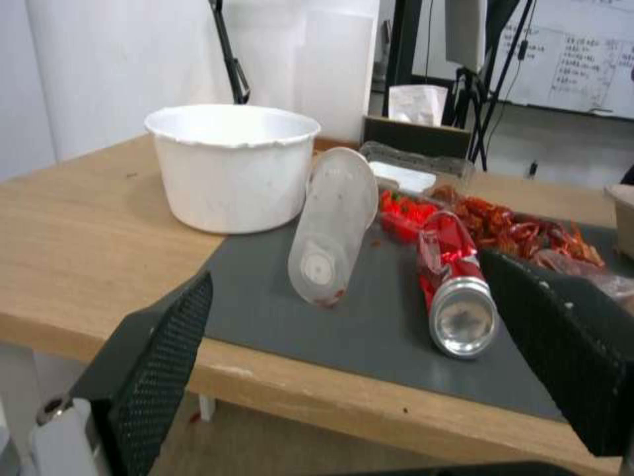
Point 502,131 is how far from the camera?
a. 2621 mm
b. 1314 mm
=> a. 2621 mm
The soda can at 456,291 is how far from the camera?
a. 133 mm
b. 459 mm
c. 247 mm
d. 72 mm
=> c. 247 mm
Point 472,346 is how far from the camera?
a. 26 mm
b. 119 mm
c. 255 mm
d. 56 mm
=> c. 255 mm
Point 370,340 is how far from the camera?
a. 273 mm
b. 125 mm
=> a. 273 mm
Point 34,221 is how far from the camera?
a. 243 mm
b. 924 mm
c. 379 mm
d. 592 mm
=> c. 379 mm
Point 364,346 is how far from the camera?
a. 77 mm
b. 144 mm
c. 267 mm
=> c. 267 mm
